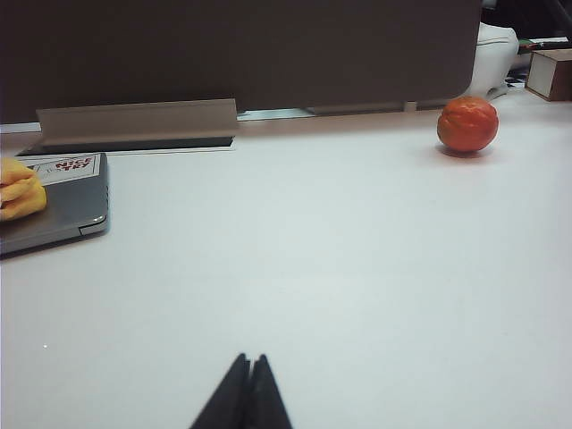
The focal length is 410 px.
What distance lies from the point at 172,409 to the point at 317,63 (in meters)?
0.60

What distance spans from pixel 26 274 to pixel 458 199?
1.494 feet

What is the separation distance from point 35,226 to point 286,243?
0.886ft

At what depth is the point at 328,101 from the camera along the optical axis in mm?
747

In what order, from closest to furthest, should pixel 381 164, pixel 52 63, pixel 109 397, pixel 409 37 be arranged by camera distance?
pixel 109 397 < pixel 381 164 < pixel 409 37 < pixel 52 63

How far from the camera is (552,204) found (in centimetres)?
43.9

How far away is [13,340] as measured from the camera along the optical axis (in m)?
0.32

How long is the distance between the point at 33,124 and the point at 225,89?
420 mm

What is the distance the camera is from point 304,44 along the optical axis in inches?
27.23

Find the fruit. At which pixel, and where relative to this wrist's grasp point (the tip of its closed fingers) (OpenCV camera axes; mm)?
(466, 123), offset (237, -153, 435)

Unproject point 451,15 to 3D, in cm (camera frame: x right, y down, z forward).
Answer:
(25.9, -31.9, 66.0)

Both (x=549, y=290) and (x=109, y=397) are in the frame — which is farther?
(x=549, y=290)

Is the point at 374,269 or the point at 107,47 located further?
the point at 107,47

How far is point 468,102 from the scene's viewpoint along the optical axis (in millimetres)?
539

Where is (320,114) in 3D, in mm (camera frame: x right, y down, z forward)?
(56, -189, 780)

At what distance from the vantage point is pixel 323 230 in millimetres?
426

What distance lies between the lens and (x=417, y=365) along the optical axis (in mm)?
273

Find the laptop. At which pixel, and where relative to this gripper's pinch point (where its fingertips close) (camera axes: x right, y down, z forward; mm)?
[66, 210], offset (-245, -40, 366)

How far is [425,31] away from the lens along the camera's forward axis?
674mm

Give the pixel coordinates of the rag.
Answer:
(18, 193)
